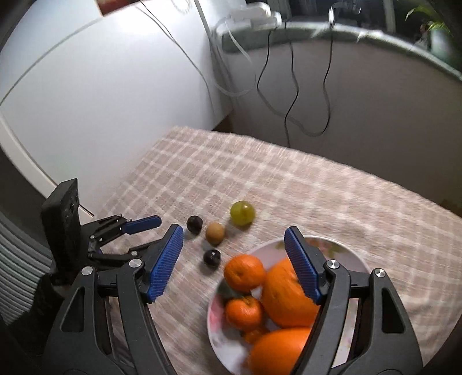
Estimate the offset from the camera to the green grape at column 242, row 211 in inches, expressed along x right, y down, z forward. Answer: (0.5, 1.5, 8.8)
